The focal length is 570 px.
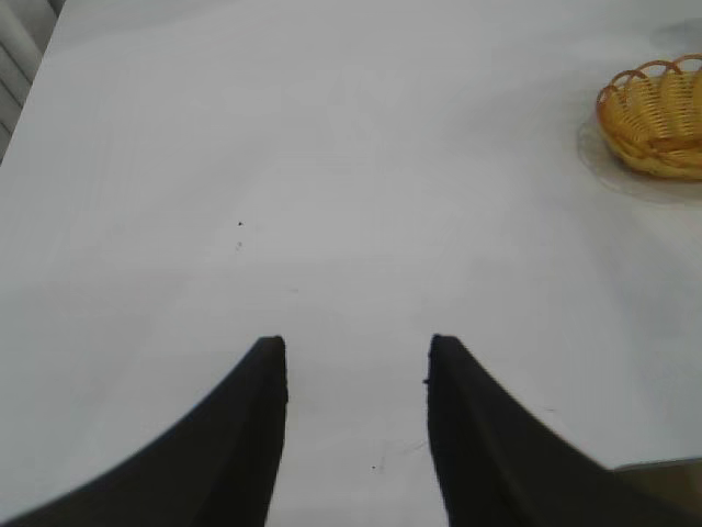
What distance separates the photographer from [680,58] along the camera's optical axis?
50.2 cm

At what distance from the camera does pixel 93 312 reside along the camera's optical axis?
406 mm

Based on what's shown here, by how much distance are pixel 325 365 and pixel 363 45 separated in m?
0.35

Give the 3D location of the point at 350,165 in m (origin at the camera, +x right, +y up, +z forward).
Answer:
(-0.006, 0.071, 0.480)

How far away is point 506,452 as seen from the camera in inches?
3.06

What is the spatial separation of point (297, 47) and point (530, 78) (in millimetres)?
233

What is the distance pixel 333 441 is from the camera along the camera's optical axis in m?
0.35

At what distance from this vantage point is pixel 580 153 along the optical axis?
475mm

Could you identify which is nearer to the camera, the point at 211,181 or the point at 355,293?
the point at 355,293

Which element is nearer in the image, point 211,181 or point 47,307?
point 47,307

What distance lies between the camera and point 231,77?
557 millimetres

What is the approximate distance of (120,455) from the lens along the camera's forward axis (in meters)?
0.35

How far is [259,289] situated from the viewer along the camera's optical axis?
41.0cm

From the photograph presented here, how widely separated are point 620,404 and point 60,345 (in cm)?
36.9

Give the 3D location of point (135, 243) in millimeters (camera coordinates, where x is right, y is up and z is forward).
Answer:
(-172, 4, 441)

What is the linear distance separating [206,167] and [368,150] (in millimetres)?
139

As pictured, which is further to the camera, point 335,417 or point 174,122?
point 174,122

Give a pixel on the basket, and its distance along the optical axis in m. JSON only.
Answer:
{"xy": [658, 122], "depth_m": 0.462}
